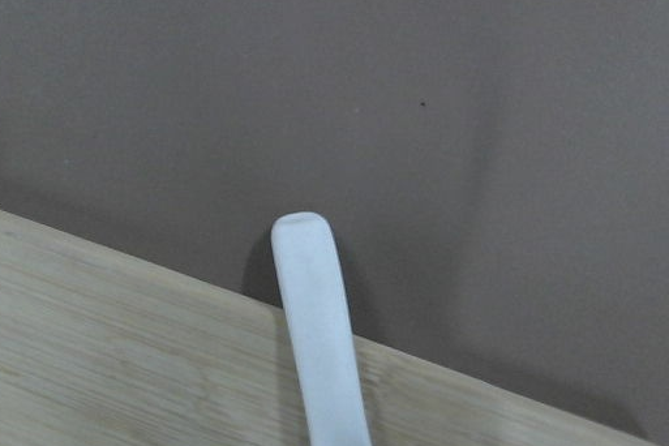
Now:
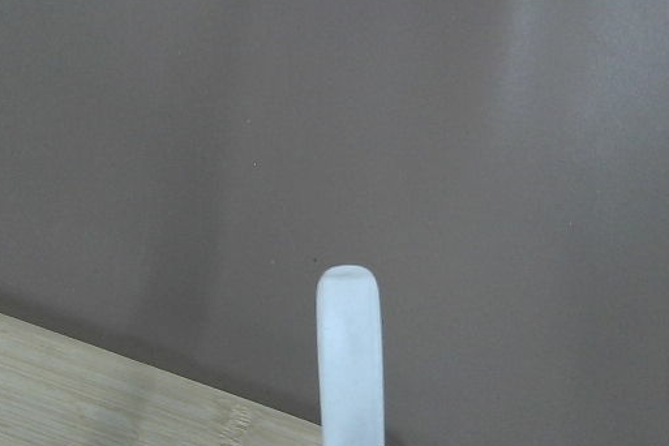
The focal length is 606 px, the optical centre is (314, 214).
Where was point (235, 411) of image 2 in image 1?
[358, 357]
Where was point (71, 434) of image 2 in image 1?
[107, 389]
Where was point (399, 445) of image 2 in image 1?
[629, 419]
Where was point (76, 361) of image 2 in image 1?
[113, 278]
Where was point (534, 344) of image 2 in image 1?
out of view
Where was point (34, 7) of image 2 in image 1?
out of view
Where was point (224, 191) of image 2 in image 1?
[329, 27]
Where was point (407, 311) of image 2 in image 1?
[630, 204]
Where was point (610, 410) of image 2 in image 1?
out of view
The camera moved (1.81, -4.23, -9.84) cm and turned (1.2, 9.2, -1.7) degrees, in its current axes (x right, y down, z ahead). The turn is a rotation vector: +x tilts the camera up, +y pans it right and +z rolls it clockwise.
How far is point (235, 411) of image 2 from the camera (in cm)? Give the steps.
Same point in image 1: (358, 357)
Lens distortion: small
Without the rotation = (358, 357) rotated by (-1.2, -9.2, 1.7) degrees = (256, 371)
Shift in y = 371 - 411 = -40 px
Pixels from centre = 371 - 214 = 157 px
Depth = (focal length · move down - pixels from centre · move ahead) / shift = (606 · (-4.23) - 157 · (-9.84)) / (-40) = (-2563.38 - (-1544.88)) / (-40) = -1018.5 / (-40) = 25.5 cm
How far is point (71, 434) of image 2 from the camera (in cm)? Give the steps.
Same point in image 1: (107, 389)
Lens distortion: small
Without the rotation = (107, 389) rotated by (-1.2, -9.2, 1.7) degrees = (-17, 408)
Shift in x = -17 - 71 = -88 px
Pixels from centre = -17 - 314 = -331 px
Depth = (focal length · move right - pixels from centre · move ahead) / shift = (606 · 1.81 - (-331) · (-9.84)) / (-88) = (1096.86 - 3257.04) / (-88) = -2160.18 / (-88) = 24.5 cm
